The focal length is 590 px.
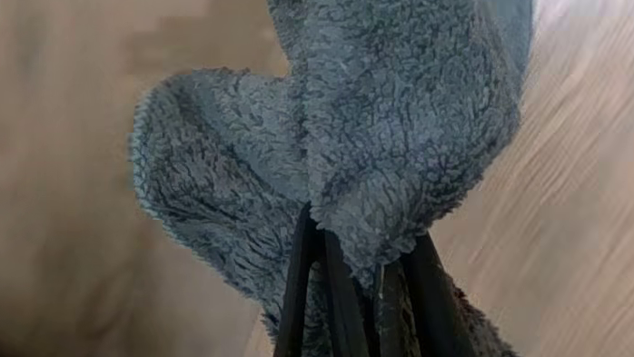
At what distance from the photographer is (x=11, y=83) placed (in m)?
0.40

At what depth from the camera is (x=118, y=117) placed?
40.8 centimetres

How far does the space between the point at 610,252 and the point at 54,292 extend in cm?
46.4

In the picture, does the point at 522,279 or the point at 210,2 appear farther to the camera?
the point at 522,279

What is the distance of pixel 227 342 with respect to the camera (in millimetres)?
503

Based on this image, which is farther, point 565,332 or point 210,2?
point 565,332

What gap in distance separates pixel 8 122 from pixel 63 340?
208mm

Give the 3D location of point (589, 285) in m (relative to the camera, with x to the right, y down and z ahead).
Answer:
(0.229, 0.091, 0.483)

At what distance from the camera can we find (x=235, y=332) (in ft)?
1.63

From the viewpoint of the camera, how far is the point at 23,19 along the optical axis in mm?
382

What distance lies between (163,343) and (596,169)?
0.38 meters

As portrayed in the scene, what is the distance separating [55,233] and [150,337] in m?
0.12

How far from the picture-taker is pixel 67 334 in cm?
50.6

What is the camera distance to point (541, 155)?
1.394 feet

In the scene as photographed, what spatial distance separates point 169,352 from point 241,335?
7.1 centimetres

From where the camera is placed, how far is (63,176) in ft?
1.42

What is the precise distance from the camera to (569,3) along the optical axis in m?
0.38

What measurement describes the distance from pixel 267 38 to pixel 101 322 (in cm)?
29.2

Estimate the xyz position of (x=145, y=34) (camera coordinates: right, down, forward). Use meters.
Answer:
(-0.111, -0.092, 0.384)

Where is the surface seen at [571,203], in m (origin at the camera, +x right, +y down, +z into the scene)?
(0.194, 0.020, 0.443)
